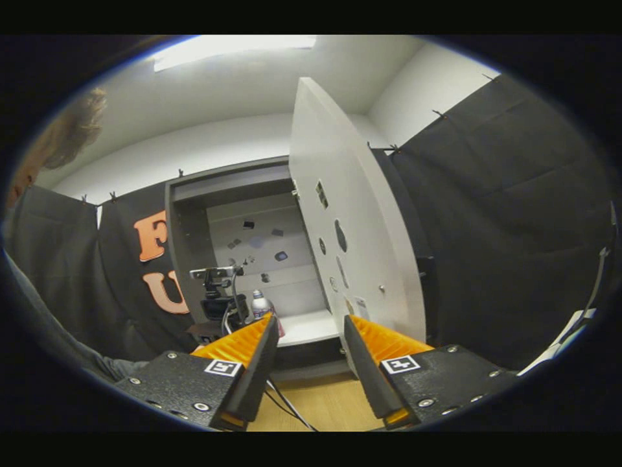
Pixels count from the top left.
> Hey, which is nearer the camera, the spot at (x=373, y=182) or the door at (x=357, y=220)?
The spot at (x=373, y=182)
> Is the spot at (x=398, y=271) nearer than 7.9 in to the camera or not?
Yes
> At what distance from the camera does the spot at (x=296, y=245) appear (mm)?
Around 921 mm
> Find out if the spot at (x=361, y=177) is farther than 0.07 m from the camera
Yes
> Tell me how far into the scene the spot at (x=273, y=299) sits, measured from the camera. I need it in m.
Around 0.847 m
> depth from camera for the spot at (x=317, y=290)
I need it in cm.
Around 89.3 cm
